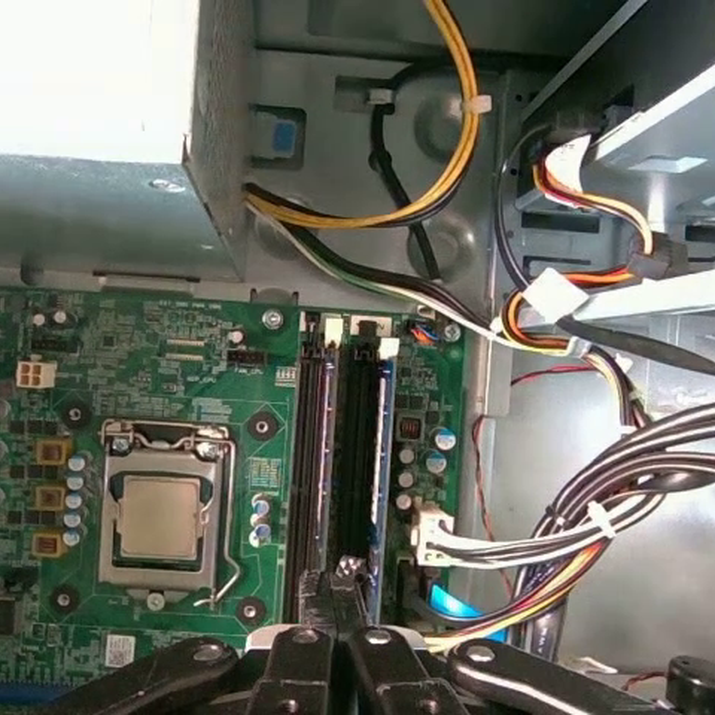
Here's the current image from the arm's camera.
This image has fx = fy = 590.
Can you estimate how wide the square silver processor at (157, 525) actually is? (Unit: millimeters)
31 millimeters
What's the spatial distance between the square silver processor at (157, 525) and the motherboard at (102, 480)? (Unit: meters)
0.029 meters
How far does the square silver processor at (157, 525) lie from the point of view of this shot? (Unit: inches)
9.2 inches
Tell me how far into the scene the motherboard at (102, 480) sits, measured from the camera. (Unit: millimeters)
236 millimeters
